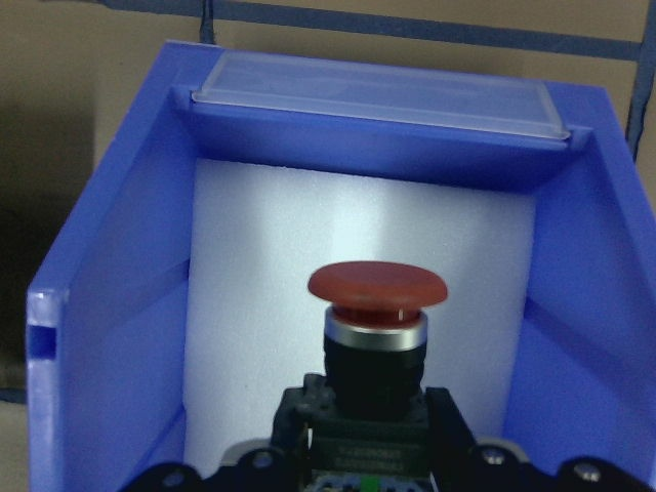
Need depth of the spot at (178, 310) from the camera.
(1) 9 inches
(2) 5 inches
1
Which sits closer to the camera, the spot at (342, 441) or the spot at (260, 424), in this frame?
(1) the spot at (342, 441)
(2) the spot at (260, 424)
1
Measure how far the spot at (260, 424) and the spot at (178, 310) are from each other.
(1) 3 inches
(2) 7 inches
1
